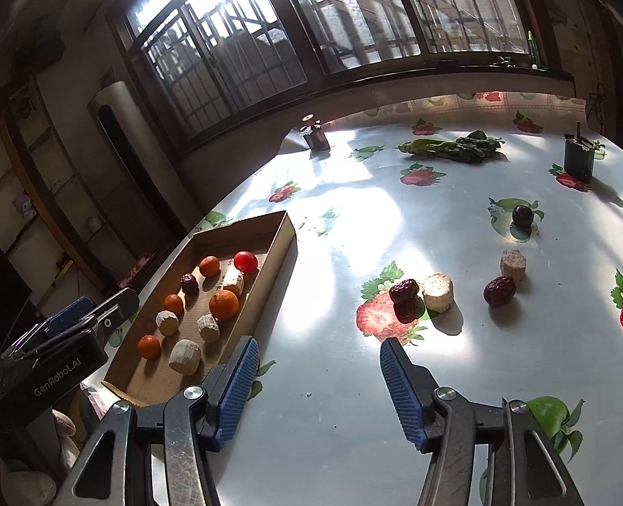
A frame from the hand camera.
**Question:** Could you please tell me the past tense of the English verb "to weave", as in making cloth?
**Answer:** Wove

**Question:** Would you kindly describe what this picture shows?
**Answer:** A pair of robot grippers reaches over a sunlit table with a fruit-patterned covering, where a box of small round items sits on the left and a few more small items and some leafy greens lie to the right, with windows behind.

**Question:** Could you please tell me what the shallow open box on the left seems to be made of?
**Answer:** Brown cardboard

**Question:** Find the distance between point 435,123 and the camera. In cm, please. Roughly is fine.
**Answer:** Approximately 54 centimetres

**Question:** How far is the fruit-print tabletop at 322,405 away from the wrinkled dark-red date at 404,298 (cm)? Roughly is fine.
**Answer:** Approximately 11 centimetres

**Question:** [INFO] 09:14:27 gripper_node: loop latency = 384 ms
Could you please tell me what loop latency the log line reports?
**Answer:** 384 ms

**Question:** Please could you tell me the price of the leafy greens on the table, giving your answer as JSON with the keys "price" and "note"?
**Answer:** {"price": null, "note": "The price can't be told from the photo."}

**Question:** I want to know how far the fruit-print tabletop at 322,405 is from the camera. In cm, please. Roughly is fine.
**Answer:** Approximately 18 centimetres

